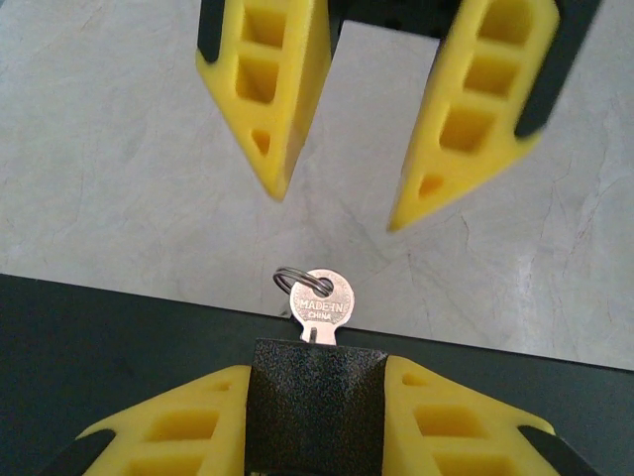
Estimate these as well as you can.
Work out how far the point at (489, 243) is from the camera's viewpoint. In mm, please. 300 millimetres
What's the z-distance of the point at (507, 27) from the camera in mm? 86 millimetres
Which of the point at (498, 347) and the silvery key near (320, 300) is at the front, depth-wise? the silvery key near (320, 300)
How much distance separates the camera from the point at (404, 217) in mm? 97 millimetres
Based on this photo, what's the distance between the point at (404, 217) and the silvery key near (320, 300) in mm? 30 millimetres
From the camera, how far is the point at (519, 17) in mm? 82 millimetres
